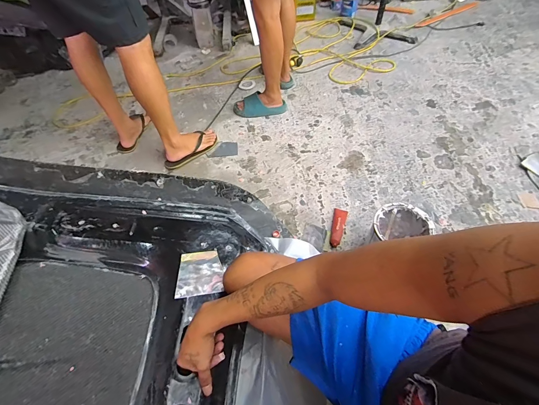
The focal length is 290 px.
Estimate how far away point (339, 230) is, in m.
1.025
